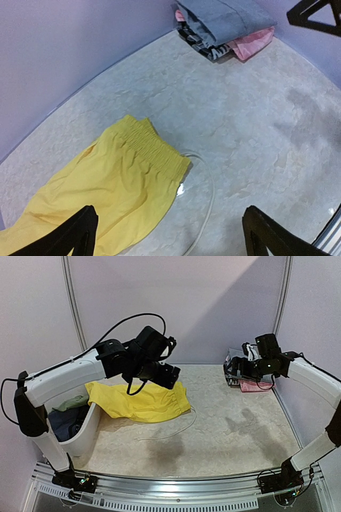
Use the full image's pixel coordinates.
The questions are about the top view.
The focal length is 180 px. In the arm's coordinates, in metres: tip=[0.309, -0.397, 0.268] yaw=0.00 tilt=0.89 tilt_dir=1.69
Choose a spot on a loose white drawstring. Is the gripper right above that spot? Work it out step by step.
Loose white drawstring: at (212, 198)
Spot straight below the gripper: (188, 210)
Error right in the image ≈ 0.048 m
Error up in the image ≈ 0.024 m
Image right, in the arm's axes = (cos(yaw), sin(yaw)) = (cos(0.00), sin(0.00)) = (1.000, 0.000)
Image up, in the arm's axes = (-sin(yaw), cos(yaw)) = (0.000, 1.000)
Move = error right · image right + error up · image up = 0.048 · (1.000, 0.000) + 0.024 · (0.000, 1.000) = (0.048, 0.024) m
New position = tip + move = (0.309, -0.397) + (0.048, 0.024) = (0.357, -0.373) m
Distance to move = √(0.048² + 0.024²) = 0.054 m
Lined up (within 0.02 m)? 0.054 ≥ 0.02, so no
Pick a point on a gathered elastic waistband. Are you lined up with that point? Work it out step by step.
Gathered elastic waistband: at (154, 152)
Spot straight below the gripper: (188, 210)
Error right in the image ≈ -0.060 m
Error up in the image ≈ 0.110 m
Image right, in the arm's axes = (cos(yaw), sin(yaw)) = (cos(0.00), sin(0.00)) = (1.000, 0.000)
Image up, in the arm's axes = (-sin(yaw), cos(yaw)) = (0.000, 1.000)
Move = error right · image right + error up · image up = -0.060 · (1.000, 0.000) + 0.110 · (0.000, 1.000) = (-0.060, 0.110) m
New position = tip + move = (0.309, -0.397) + (-0.060, 0.110) = (0.249, -0.287) m
Distance to move = √((-0.060)² + 0.110²) = 0.125 m
Lined up (within 0.02 m)? 0.125 ≥ 0.02, so no
